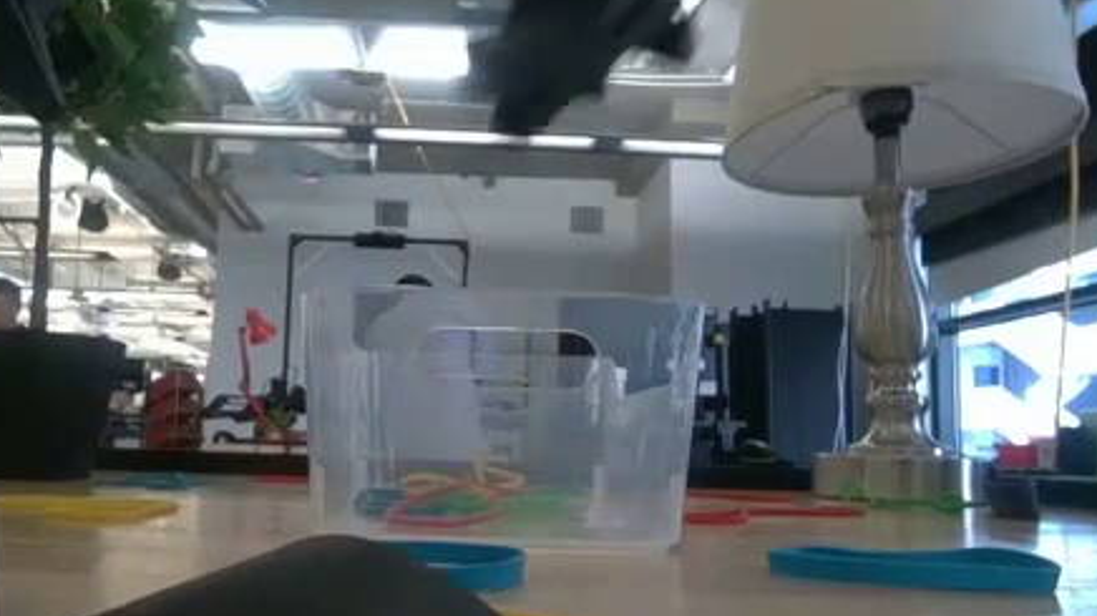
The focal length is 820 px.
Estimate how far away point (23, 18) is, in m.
0.33
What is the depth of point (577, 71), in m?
0.29
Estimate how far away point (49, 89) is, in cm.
31.1
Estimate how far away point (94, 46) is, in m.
0.41
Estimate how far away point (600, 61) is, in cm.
29.4
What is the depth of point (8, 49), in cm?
30.8
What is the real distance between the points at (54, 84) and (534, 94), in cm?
18.6
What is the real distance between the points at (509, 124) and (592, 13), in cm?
4.5
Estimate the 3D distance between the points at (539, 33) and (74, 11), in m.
0.24
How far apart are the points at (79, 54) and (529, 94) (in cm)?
25.6
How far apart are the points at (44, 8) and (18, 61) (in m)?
0.05
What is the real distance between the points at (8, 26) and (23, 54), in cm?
1.1
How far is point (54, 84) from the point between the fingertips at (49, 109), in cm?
1.1
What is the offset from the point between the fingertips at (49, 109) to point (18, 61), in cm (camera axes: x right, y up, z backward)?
-0.8, 1.6, 0.7
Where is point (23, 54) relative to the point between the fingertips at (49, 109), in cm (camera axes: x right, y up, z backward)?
-0.6, 1.9, 0.7
